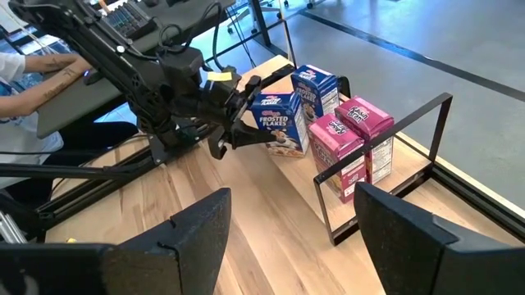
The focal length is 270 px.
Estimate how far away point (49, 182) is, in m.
0.858
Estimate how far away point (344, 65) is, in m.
2.210
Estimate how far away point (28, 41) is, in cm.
237.6
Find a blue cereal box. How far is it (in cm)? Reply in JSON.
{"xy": [276, 106], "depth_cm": 42.4}
